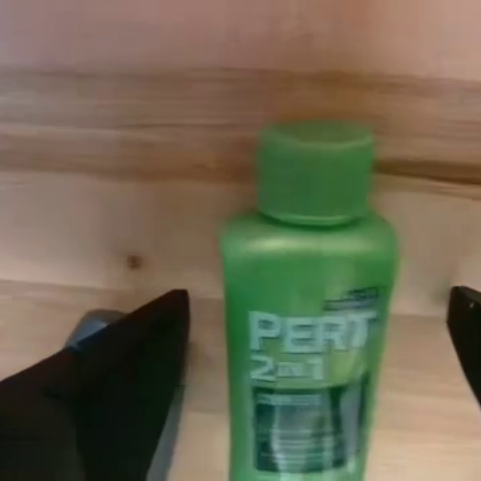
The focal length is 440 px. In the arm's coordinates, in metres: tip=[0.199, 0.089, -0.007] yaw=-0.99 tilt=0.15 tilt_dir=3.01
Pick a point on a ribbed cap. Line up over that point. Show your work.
Ribbed cap: pixel (314, 155)
Spot straight below the gripper: (329, 313)
Gap right in the picture ≈ -0.005 m
Gap up in the picture ≈ 0.044 m
Picture right, in the arm's axes = (cos(yaw), sin(yaw)) = (cos(-0.99), sin(-0.99)) = (0.549, -0.836)
Picture up, in the arm's axes = (-sin(yaw), cos(yaw)) = (0.836, 0.549)
Move = gap right × picture right + gap up × picture up = -0.005 × (0.549, -0.836) + 0.044 × (0.836, 0.549) = (0.034, 0.028) m
Target = tip + move = (0.199, 0.089) + (0.034, 0.028) = (0.233, 0.117) m
Distance to move = √(0.034² + 0.028²) = 0.044 m
Lined up before the move (within 0.02 m)? 0.044 ≥ 0.02, so no
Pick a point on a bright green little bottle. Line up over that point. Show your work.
Bright green little bottle: pixel (309, 251)
Spot straight below the gripper: (329, 313)
Gap right in the picture ≈ -0.005 m
Gap up in the picture ≈ 0.027 m
Picture right, in the arm's axes = (cos(yaw), sin(yaw)) = (cos(-0.99), sin(-0.99)) = (0.549, -0.836)
Picture up, in the arm's axes = (-sin(yaw), cos(yaw)) = (0.836, 0.549)
Move = gap right × picture right + gap up × picture up = -0.005 × (0.549, -0.836) + 0.027 × (0.836, 0.549) = (0.020, 0.019) m
Target = tip + move = (0.199, 0.089) + (0.020, 0.019) = (0.219, 0.108) m
Distance to move = √(0.020² + 0.019²) = 0.028 m
Lined up before the move (within 0.02 m)? 0.028 ≥ 0.02, so no
